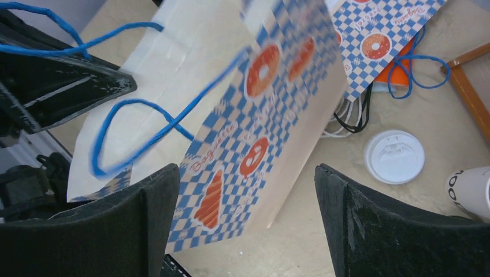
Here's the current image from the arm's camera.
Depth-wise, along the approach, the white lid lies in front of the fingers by 15.9cm.
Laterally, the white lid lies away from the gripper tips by 23.4cm right.
